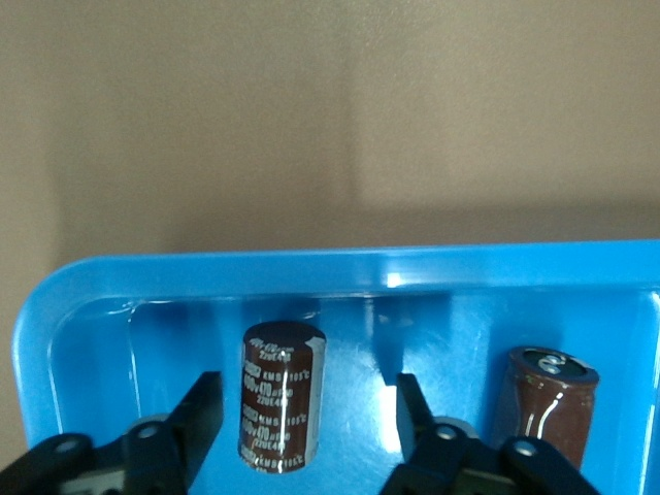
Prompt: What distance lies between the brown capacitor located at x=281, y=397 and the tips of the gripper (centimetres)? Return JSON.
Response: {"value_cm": 3.7}

